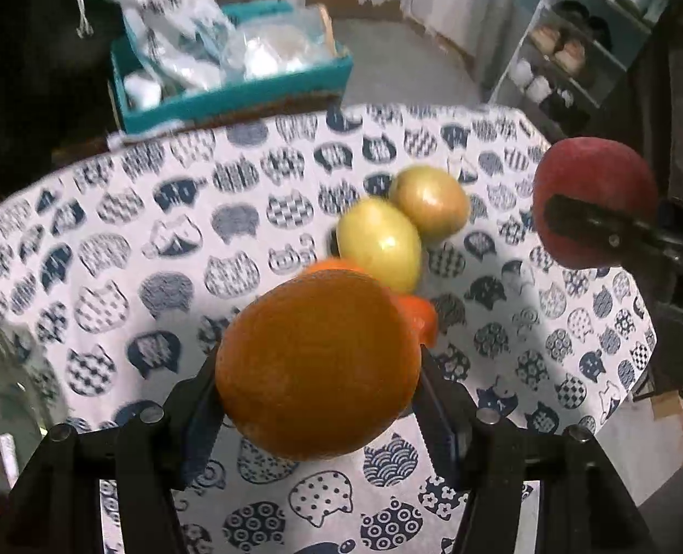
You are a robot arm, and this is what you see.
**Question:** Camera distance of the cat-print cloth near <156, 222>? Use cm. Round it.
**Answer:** 24 cm

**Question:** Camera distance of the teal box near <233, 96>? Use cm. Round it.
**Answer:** 38 cm

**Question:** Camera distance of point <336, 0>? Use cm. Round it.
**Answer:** 122 cm

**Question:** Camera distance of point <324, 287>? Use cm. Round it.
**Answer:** 9 cm

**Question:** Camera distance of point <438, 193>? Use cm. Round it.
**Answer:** 26 cm

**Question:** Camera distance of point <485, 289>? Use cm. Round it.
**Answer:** 30 cm

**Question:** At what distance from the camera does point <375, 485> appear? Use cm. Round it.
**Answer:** 20 cm

